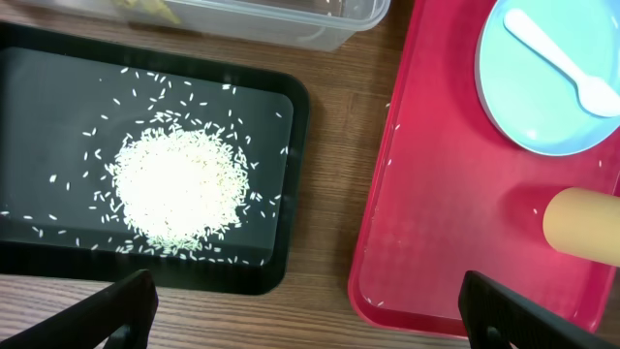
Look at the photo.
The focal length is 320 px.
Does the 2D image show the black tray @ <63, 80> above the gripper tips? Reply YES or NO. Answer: YES.
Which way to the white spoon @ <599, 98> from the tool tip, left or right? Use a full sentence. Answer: In this image, the white spoon @ <599, 98> sits on the gripper's right.
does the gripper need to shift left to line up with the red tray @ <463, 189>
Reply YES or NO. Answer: NO
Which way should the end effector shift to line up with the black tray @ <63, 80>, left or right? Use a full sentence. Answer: To line up with the black tray @ <63, 80>, the gripper must shift left.
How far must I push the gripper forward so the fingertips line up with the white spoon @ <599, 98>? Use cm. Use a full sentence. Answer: The along-axis distance from the fingertips to the white spoon @ <599, 98> works out to 25.7 cm.
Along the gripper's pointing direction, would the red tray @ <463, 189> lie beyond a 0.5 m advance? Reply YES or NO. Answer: NO
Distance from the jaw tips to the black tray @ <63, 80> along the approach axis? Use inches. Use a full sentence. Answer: Looking down the gripper's axis, the fingertips are behind the black tray @ <63, 80> by 7.8 in.
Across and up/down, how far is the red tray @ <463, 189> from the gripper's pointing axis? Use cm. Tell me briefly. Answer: Shift 15.9 cm to the right and 8.4 cm down.
